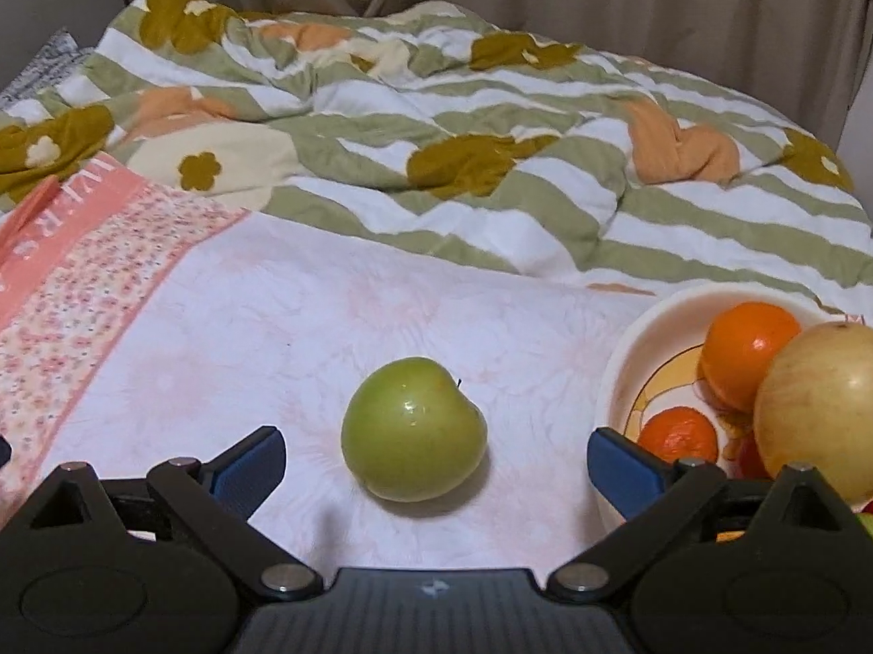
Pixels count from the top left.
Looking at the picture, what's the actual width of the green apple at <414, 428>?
2.1 in or so.

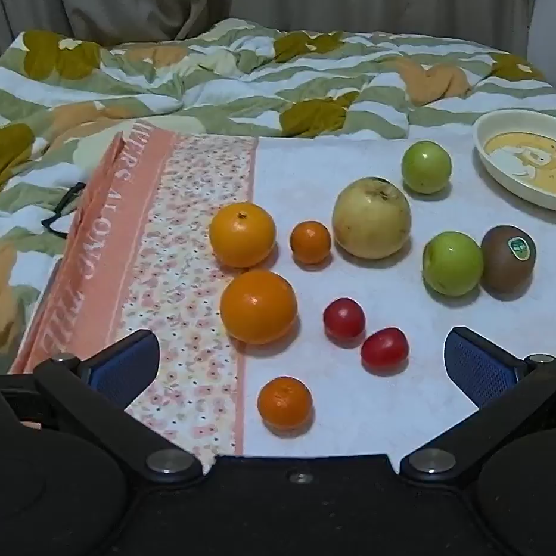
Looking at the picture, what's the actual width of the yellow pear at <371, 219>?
2.7 in or so.

